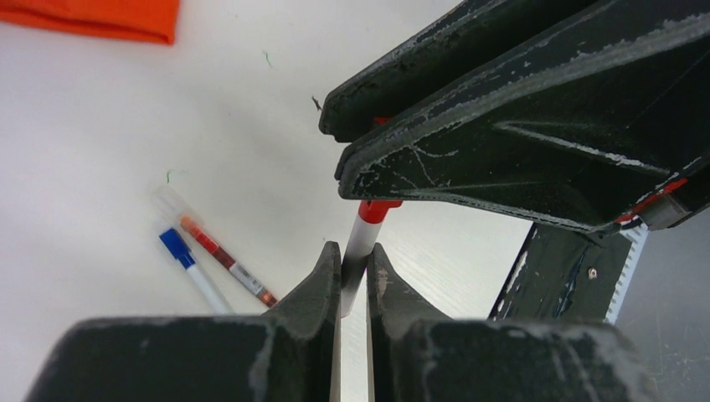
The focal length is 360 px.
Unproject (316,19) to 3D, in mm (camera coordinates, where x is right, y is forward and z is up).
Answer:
(-43, 347, 176)

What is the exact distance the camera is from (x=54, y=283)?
259 millimetres

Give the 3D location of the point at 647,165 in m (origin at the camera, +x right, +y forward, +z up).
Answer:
(0.070, 0.088, 0.009)

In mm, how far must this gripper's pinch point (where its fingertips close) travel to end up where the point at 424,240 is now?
200

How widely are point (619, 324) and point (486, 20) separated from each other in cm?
41.9

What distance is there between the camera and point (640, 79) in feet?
0.26

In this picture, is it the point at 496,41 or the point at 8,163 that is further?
the point at 8,163

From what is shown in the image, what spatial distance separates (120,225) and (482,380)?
31.3cm

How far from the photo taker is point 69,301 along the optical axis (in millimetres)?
259

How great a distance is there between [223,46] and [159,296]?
8.57 inches

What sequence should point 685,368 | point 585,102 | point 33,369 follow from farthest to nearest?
point 685,368 > point 33,369 > point 585,102

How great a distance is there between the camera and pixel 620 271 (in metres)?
0.39

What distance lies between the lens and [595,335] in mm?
36

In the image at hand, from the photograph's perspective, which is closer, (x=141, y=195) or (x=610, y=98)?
(x=610, y=98)

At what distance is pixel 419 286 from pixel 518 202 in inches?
9.49

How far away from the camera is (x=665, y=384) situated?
379mm

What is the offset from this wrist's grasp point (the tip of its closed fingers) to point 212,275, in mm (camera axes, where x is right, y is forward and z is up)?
(-116, 137, -39)

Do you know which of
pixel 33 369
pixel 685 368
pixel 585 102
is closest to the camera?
pixel 585 102

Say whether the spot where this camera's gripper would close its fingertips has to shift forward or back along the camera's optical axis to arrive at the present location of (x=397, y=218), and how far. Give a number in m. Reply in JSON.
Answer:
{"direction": "forward", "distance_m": 0.186}

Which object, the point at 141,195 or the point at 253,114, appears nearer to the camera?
the point at 141,195

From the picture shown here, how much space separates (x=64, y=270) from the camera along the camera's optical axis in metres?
0.26

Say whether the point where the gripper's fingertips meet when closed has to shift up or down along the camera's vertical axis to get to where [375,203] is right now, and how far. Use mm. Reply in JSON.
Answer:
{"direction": "up", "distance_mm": 18}

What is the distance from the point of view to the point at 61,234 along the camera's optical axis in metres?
0.27

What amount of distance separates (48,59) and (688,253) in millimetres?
666

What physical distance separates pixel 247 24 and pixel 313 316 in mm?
327

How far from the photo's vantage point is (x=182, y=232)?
0.28 m

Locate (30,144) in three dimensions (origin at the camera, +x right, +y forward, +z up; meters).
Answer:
(-0.248, 0.269, 0.043)
